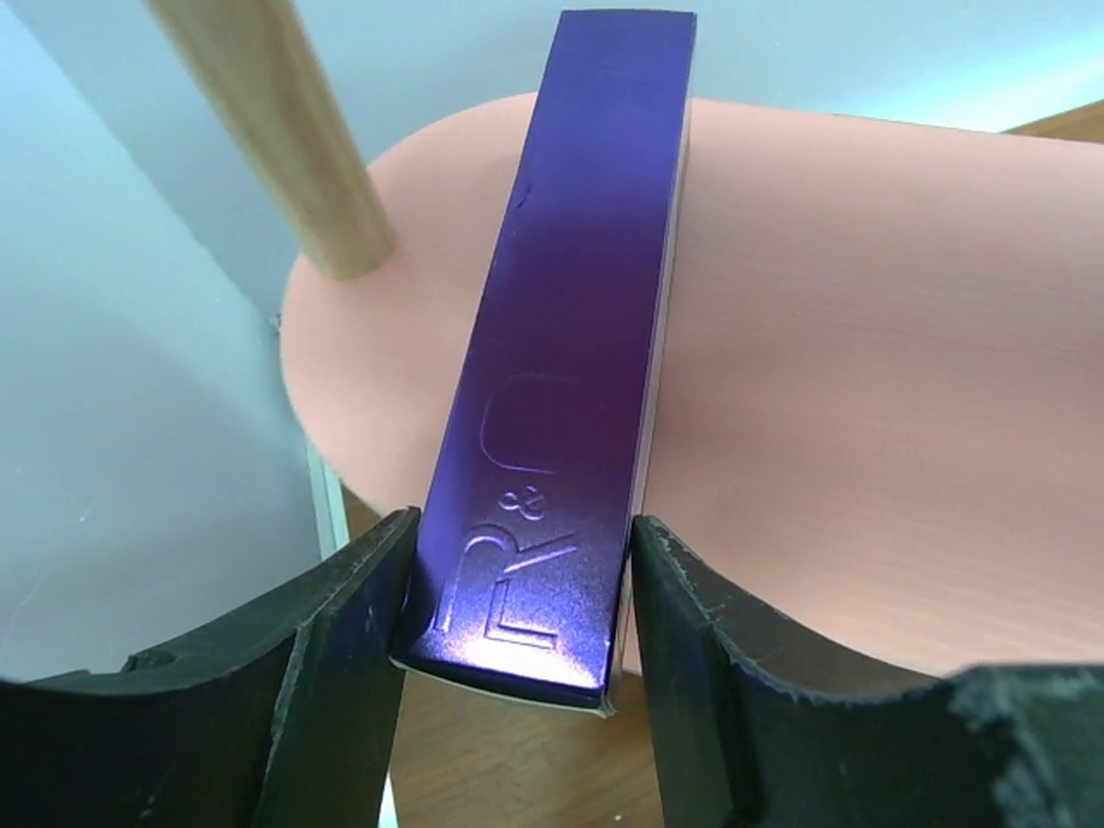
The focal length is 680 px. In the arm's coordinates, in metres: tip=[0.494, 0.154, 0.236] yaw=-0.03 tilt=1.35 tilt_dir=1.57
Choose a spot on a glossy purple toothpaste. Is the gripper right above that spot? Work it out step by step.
Glossy purple toothpaste: at (514, 599)
Where the gripper would land: (525, 530)
Gap right in the image ~ 0.002 m
Gap up in the image ~ -0.020 m
Image right, in the arm's axes = (cos(yaw), sin(yaw)) = (cos(-0.03), sin(-0.03)) = (1.000, -0.030)
Image up, in the arm's axes = (-sin(yaw), cos(yaw)) = (0.030, 1.000)
Move = gap right * image right + gap up * image up = 0.002 * (1.000, -0.030) + (-0.020) * (0.030, 1.000) = (0.001, -0.020) m
New position = tip + move = (0.494, 0.154) + (0.001, -0.020) = (0.495, 0.134) m
Distance to move = sqrt(0.001**2 + (-0.020)**2) = 0.02002 m
Lined up (within 0.02 m)? 0.02002 >= 0.02, so no
